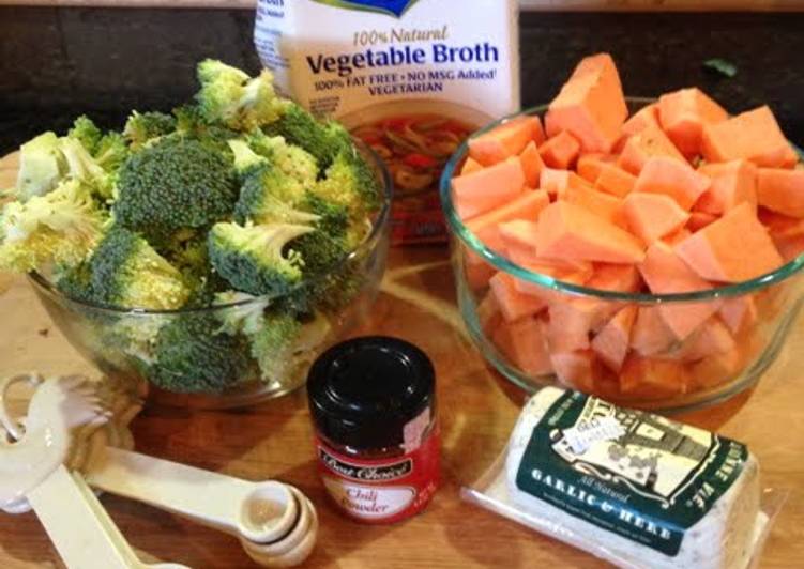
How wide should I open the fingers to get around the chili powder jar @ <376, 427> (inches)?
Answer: 2.1 in
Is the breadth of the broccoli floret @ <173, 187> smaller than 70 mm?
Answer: yes
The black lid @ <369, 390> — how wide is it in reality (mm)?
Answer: 49 mm
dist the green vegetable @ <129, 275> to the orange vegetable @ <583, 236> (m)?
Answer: 0.205 m
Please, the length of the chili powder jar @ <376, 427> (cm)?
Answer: 8.1 cm
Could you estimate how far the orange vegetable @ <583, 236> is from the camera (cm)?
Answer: 67.6 cm
